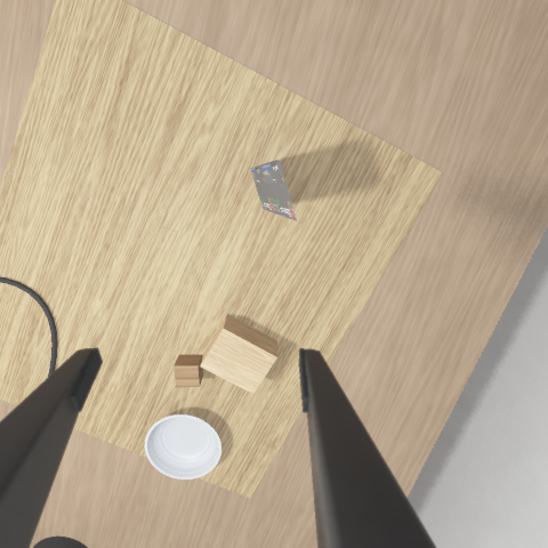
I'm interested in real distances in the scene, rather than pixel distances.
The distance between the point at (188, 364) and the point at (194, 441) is 0.116 m.
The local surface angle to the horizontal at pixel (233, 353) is 0 degrees.
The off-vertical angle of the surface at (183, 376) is 90 degrees.
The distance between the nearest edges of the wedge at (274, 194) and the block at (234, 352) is 0.122 m.
